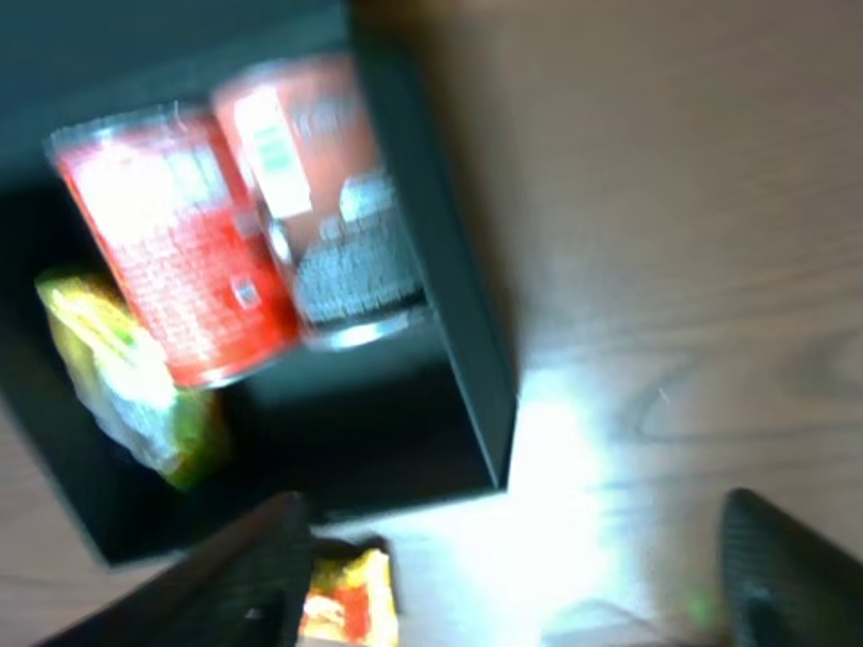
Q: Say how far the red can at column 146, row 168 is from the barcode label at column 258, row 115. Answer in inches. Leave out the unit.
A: 2.0
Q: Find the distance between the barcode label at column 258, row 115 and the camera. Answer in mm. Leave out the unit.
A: 205
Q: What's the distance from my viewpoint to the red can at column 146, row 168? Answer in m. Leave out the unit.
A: 0.216
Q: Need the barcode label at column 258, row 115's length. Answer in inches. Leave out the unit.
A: 1.7
